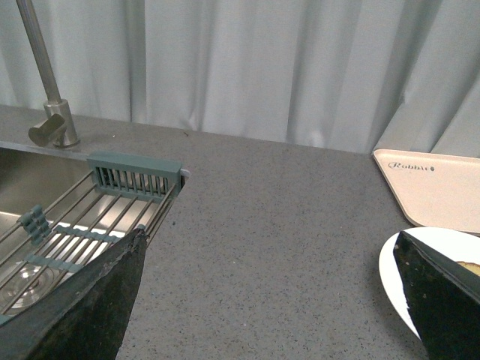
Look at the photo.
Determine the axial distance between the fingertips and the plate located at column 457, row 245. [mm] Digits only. 243
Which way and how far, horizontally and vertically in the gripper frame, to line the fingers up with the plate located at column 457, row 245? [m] right by 0.301, down by 0.220
